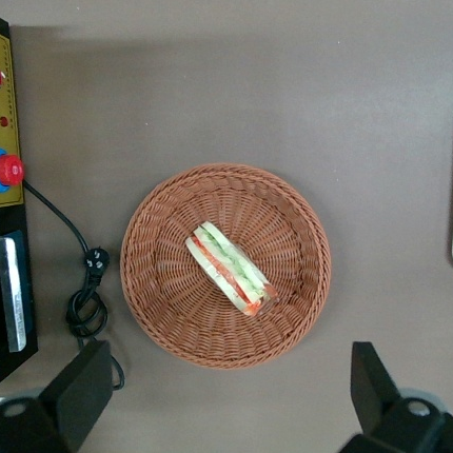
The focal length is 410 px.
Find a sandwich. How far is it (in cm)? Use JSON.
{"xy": [231, 270], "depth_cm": 53.0}
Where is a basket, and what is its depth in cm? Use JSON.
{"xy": [162, 295], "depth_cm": 61.6}
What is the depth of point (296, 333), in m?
0.58
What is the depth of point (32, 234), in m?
0.62
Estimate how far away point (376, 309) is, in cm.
63.6
